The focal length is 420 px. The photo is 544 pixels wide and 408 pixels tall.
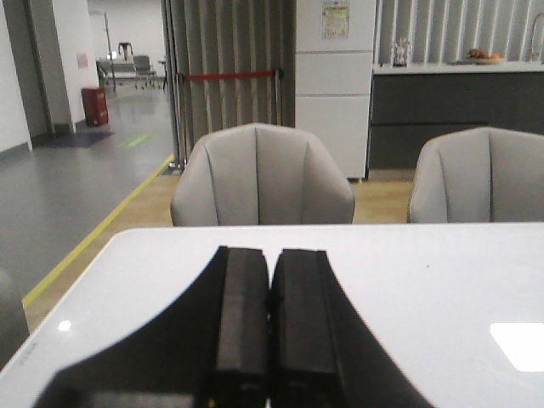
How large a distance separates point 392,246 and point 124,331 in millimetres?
524

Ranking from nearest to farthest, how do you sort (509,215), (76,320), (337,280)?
(337,280), (76,320), (509,215)

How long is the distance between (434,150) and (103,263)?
86.5cm

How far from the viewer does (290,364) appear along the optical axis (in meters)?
0.074

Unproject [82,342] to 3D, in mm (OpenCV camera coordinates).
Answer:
(-269, 223, 593)

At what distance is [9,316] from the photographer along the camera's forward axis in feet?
2.347

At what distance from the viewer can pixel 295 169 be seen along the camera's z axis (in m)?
1.220

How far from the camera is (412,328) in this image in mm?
609

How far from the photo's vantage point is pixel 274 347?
8.0cm

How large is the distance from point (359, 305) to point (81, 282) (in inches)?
19.01

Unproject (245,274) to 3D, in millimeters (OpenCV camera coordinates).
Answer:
(-7, 22, 101)

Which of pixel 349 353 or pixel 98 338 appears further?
pixel 98 338

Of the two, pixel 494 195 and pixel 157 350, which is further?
pixel 494 195

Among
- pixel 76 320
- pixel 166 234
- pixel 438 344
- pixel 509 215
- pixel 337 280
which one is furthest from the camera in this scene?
pixel 509 215

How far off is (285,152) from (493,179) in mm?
573

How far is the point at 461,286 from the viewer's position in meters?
0.708

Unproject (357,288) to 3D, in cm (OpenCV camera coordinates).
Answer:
(14.4, 17.6, 70.9)

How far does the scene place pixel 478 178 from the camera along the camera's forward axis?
1.127m

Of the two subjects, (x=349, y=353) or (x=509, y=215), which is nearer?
(x=349, y=353)

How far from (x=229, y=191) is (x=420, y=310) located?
2.279ft

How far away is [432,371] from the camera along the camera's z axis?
1.736 feet

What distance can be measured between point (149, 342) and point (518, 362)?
60.8 centimetres

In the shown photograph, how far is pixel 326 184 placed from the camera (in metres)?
1.168
